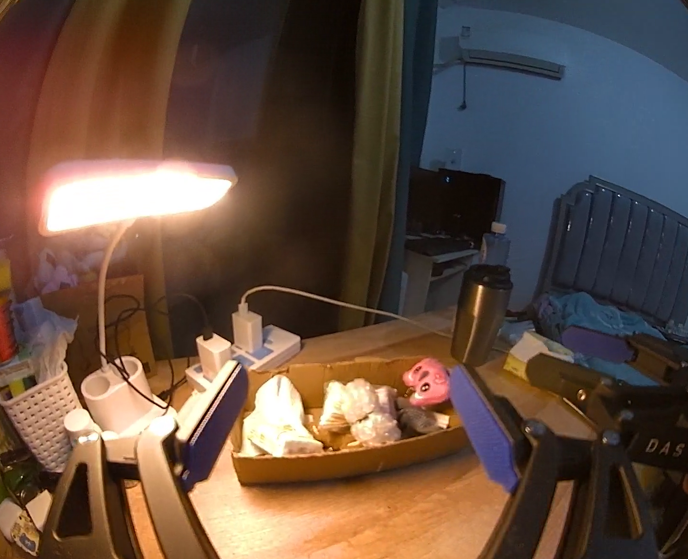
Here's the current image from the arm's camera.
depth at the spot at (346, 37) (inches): 32.2
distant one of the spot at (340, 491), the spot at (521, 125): spot at (521, 125)
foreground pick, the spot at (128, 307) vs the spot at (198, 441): spot at (198, 441)
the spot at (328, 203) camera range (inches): 38.7
